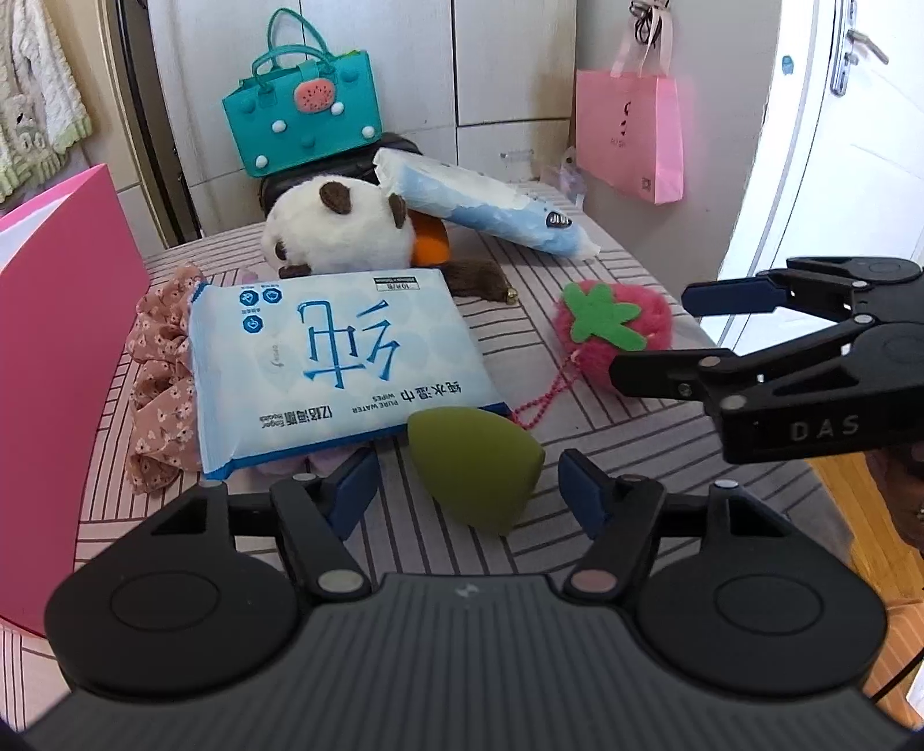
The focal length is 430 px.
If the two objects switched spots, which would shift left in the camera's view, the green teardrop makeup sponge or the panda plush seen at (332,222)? the green teardrop makeup sponge
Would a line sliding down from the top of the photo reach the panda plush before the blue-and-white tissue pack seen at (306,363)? yes
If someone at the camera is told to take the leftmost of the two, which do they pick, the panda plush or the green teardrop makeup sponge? the panda plush
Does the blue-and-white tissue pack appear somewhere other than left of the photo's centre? no
